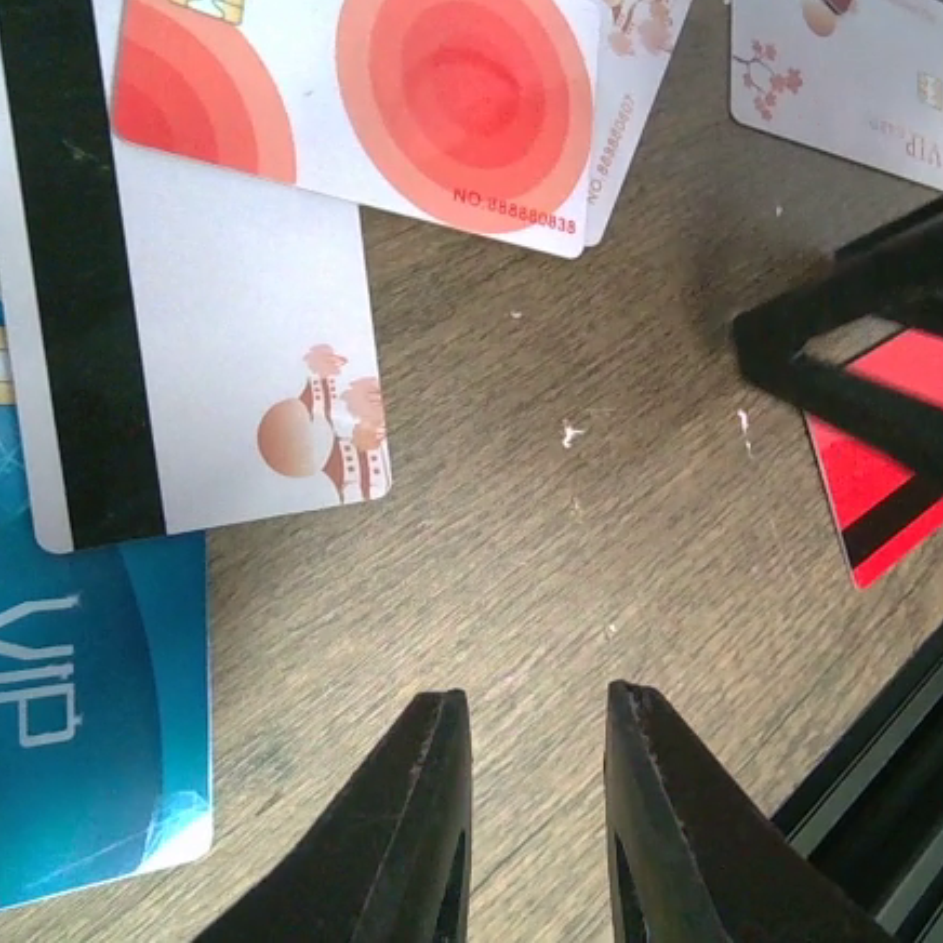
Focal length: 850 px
**What's the horizontal offset of the red VIP card at <887, 509> from the tool tip in this view?**
4 inches right

**The red VIP card at <887, 509>: how far in front of the fingers, along the direction the hand points?**
5 inches

